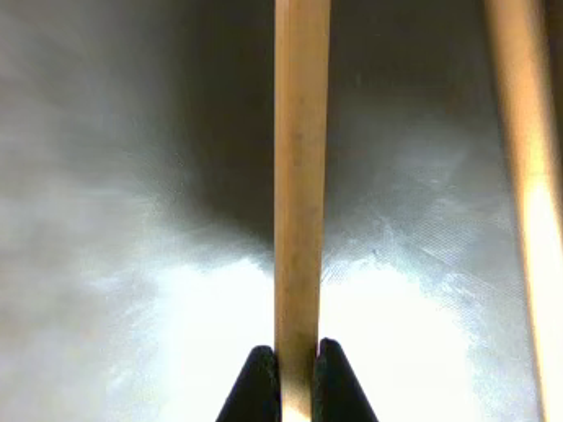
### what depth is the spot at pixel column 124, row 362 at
~0.126 m

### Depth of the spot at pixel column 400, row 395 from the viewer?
~0.124 m

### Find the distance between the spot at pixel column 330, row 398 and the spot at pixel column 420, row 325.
~0.050 m

